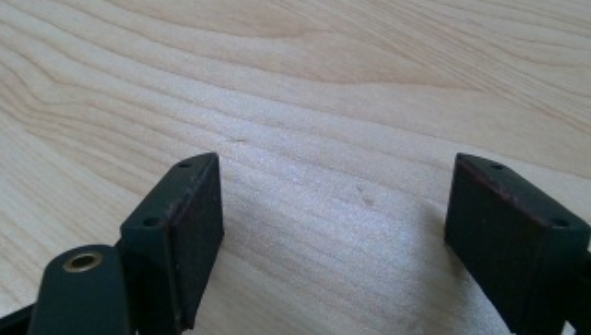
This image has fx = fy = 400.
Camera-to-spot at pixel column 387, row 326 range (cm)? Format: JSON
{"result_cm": 10.0}
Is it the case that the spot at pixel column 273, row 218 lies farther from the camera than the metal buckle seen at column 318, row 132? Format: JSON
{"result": null}
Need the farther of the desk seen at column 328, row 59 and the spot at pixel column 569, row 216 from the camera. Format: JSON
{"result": "desk seen at column 328, row 59"}
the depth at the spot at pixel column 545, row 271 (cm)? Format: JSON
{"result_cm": 6.5}
